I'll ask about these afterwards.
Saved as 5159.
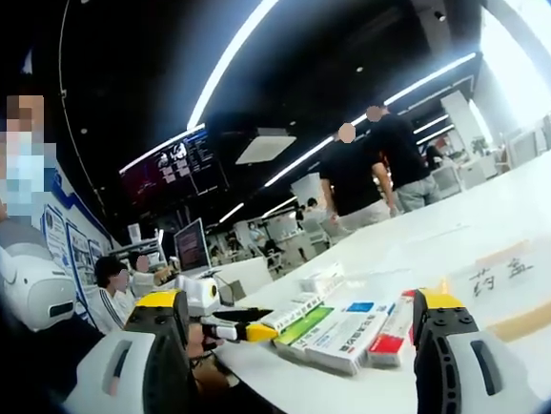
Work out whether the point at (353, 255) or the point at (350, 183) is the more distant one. The point at (350, 183)
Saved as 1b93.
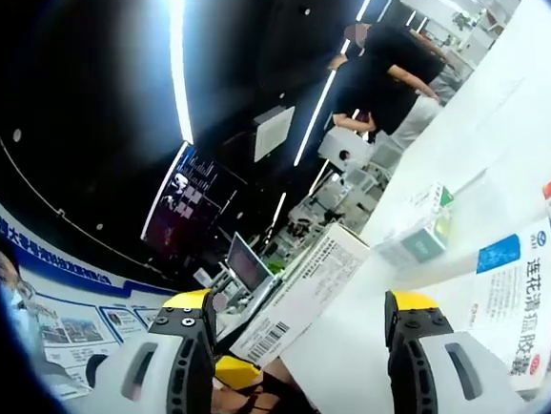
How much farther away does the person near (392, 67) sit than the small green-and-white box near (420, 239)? 78.0 cm
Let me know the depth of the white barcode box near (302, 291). 11.8 cm
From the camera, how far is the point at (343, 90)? 129.9 cm
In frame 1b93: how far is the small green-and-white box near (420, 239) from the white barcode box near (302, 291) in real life 20.1 cm
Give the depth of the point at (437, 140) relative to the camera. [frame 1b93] 51.1 cm
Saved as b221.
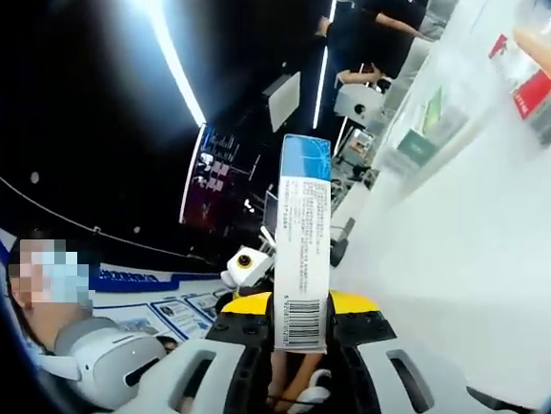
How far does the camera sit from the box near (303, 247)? 10.6 cm
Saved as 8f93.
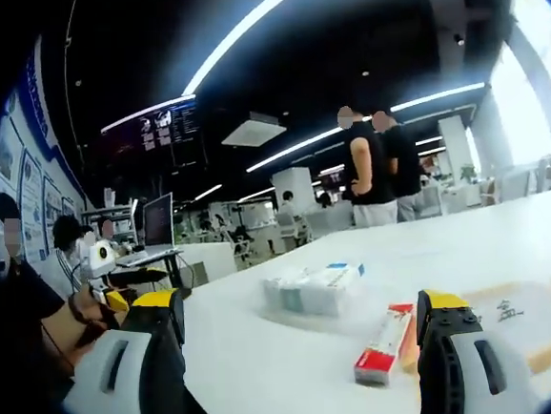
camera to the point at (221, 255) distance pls 213.5 cm
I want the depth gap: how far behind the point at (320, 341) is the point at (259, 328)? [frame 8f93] 7.8 cm
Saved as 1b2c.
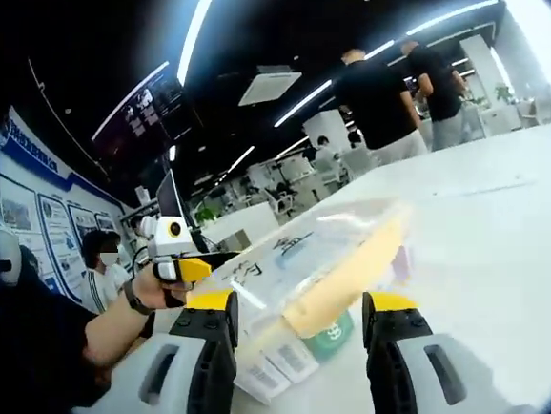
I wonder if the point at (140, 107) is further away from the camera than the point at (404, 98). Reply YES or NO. NO
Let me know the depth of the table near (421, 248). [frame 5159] 44.3 cm
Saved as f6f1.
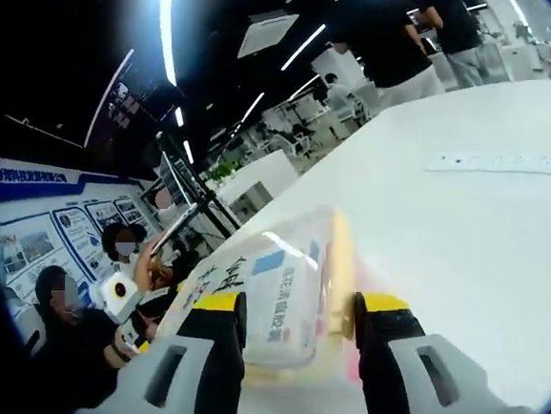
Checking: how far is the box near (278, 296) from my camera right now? 13.0 cm
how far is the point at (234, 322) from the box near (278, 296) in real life 5.8 cm
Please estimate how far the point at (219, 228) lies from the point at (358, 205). 73.7 cm
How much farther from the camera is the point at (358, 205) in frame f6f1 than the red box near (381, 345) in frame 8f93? 15.4 cm
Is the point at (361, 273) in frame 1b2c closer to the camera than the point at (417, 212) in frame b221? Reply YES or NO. YES
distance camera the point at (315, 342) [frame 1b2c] 13.4 cm
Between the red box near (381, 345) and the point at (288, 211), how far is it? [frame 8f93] 356.6 cm
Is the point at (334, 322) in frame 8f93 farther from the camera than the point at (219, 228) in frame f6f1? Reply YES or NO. NO
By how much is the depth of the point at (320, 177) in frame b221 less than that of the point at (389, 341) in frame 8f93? 6.1 cm
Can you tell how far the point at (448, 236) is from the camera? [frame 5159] 39.8 cm
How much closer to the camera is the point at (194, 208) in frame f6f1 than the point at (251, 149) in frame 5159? 284.3 cm
